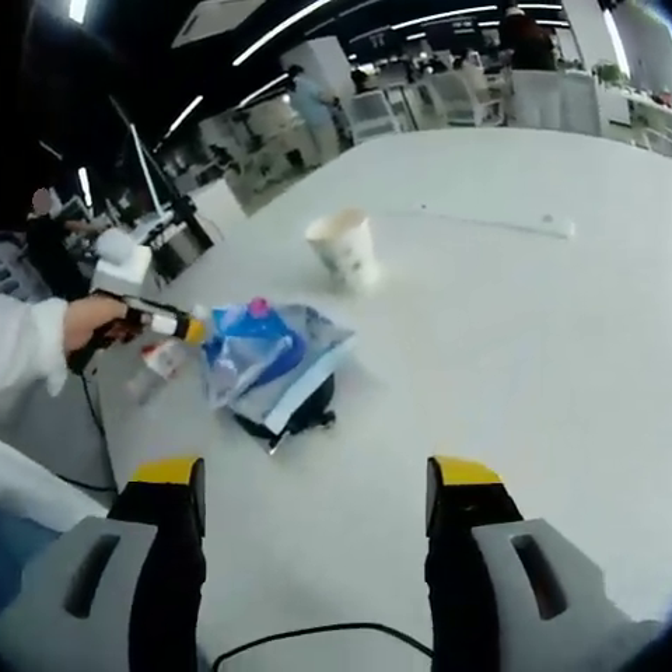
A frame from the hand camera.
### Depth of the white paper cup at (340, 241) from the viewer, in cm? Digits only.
29.3

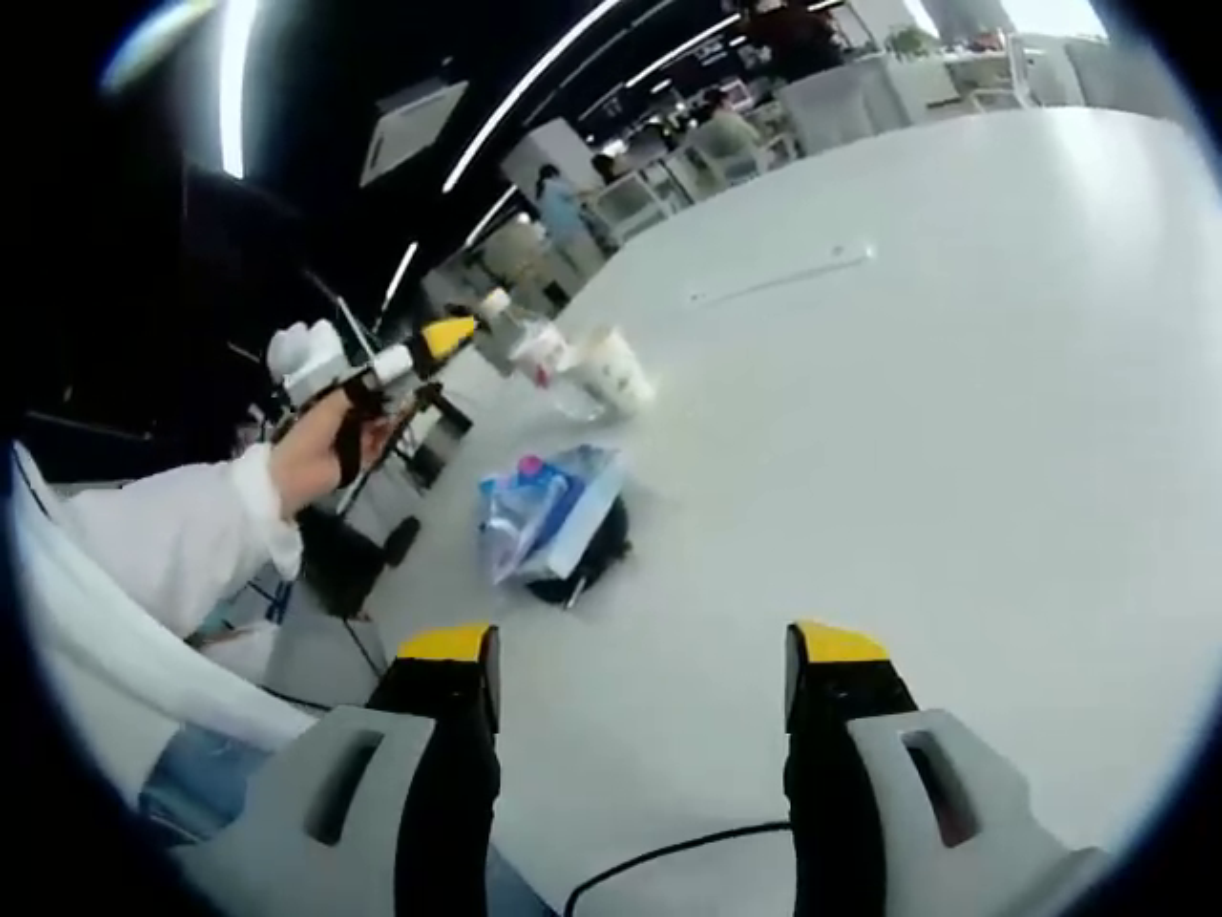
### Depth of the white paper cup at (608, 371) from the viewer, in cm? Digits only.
36.8

